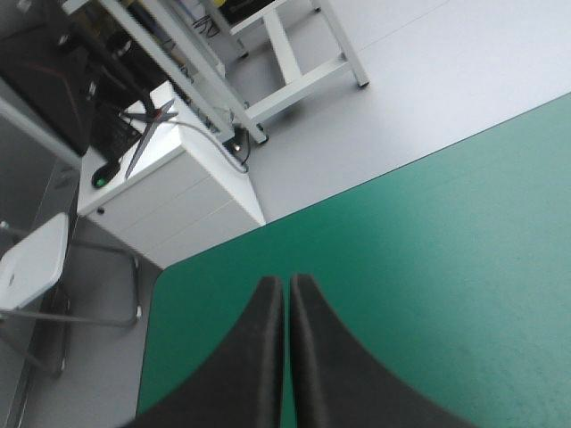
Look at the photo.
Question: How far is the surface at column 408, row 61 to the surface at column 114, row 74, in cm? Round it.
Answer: ~119 cm

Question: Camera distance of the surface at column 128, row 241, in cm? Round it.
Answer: ~157 cm

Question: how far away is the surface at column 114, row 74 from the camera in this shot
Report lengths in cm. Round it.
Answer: ~139 cm

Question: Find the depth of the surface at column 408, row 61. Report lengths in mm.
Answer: ~1891 mm

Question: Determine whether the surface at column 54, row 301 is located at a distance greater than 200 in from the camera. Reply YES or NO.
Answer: NO

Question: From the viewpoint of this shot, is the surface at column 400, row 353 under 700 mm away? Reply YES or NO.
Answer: YES

